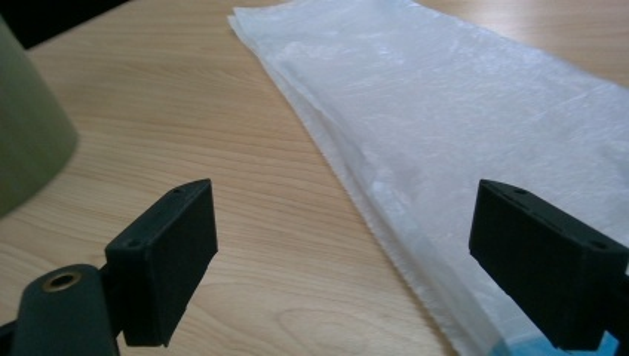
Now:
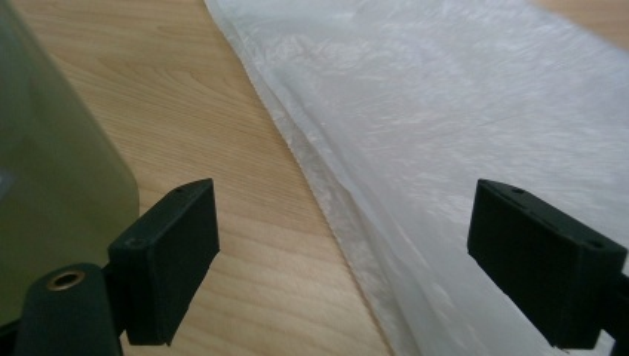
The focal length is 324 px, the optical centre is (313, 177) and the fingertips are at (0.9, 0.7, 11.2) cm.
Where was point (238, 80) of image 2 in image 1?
[256, 72]
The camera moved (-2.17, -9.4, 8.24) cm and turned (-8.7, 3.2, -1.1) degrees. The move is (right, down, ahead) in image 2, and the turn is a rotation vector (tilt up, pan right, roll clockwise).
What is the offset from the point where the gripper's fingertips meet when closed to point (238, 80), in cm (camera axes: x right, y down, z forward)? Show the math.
Same point in image 1: (256, 72)
Lens distortion: small
Corrected for the turn = (256, 72) rotated by (8.7, -3.2, 1.1) degrees = (235, 11)
Shift in y = 11 − 80 = -69 px
Pixels from centre = 11 − 177 = -166 px
Depth = (focal length × move down − pixels from centre × move ahead) / shift = (324 × (-9.4) − (-166) × 8.24) / (-69) = (-3045.6 − (-1367.84)) / (-69) = -1677.76 / (-69) = 24.3 cm
Right of the camera = (x − centre x) × depth / focal length = (238 − 313) × 24.3 / 324 = -5.6 cm
Down from the camera = (y − centre y) × depth / focal length = (80 − 177) × 24.3 / 324 = -7.3 cm
From the fingertips = (right, down, depth) − fingertips = (-5.6, -7.3, 24.3) − (0.9, 0.7, 11.2) = (-6.5, -8.0, 13.1) cm
Would closing now pinch that exact spot? no
